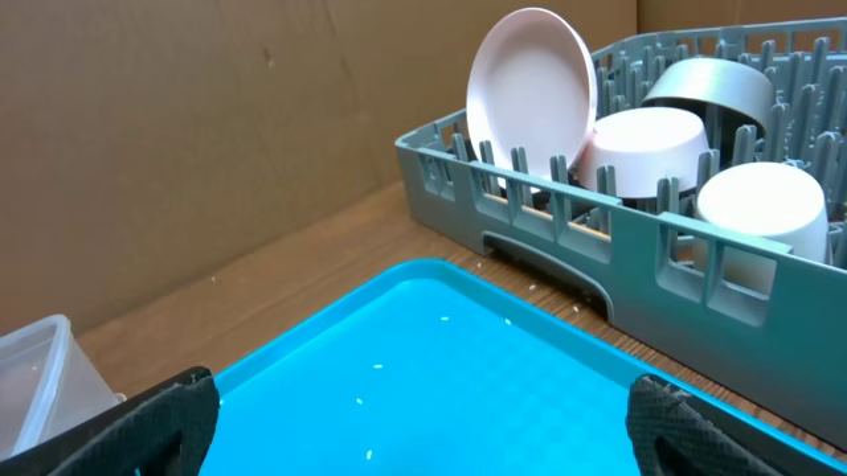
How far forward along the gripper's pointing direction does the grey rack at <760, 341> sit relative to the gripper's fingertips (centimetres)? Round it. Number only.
12
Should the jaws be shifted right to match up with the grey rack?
yes
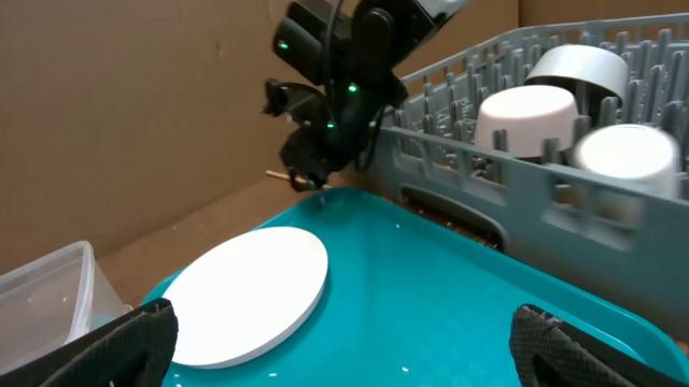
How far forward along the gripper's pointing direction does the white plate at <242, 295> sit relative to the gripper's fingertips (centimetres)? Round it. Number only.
21
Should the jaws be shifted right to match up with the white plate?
no
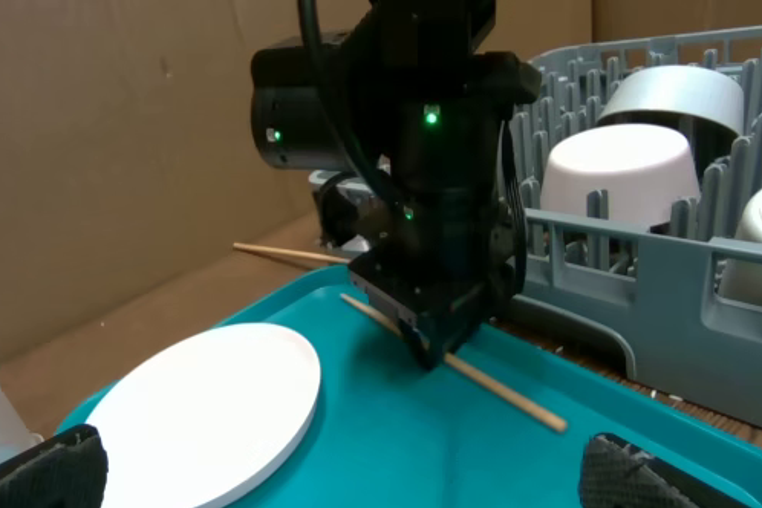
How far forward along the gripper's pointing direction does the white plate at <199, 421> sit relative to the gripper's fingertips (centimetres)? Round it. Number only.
21
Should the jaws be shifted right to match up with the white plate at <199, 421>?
no
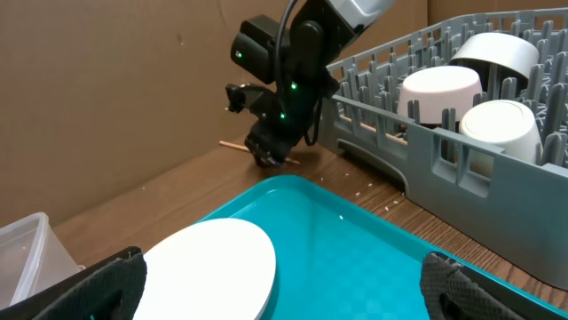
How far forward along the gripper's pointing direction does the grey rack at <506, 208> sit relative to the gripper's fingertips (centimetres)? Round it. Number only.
13
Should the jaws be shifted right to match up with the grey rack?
yes
